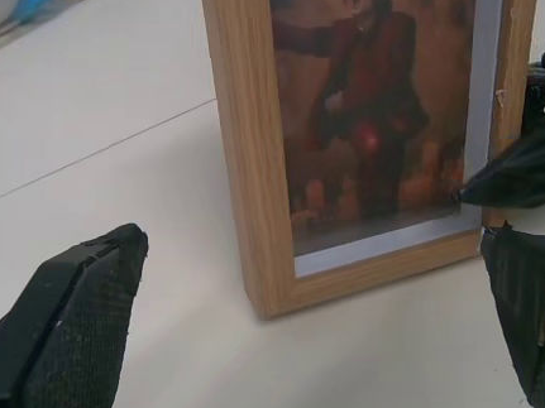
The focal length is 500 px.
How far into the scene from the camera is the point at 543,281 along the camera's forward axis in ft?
0.258

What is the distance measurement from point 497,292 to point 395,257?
0.105 metres

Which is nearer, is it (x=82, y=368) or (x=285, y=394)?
(x=82, y=368)

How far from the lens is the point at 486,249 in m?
0.103

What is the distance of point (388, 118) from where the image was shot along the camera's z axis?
0.606 ft

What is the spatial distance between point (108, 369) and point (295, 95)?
11.4 cm

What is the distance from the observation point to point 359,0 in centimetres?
16.1

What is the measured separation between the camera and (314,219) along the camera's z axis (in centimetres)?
19.5

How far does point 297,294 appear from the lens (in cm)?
19.4

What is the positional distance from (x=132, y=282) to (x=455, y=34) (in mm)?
143

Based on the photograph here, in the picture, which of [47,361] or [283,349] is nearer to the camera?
[47,361]

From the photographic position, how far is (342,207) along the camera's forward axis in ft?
0.645

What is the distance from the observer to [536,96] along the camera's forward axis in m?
0.222

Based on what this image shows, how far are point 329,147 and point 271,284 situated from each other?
0.056 metres

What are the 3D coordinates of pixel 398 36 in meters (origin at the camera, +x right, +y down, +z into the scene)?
(0.043, -0.058, 0.171)

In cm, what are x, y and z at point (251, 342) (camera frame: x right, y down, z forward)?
(-0.8, 5.4, 19.3)

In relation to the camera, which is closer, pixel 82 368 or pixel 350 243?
pixel 82 368

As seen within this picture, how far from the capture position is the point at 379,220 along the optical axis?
20.4 cm

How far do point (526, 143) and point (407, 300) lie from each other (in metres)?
0.076

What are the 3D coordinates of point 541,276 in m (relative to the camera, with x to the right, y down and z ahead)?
(0.043, 0.012, 0.079)

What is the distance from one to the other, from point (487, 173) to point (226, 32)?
0.110m
